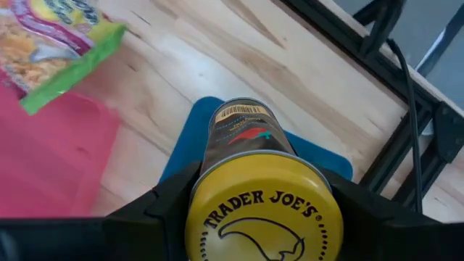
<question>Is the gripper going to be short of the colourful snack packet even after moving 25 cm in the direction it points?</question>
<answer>no</answer>
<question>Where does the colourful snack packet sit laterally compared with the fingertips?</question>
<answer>17.0 cm to the left</answer>
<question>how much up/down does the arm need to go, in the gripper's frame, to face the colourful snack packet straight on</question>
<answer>6.2 cm up</answer>
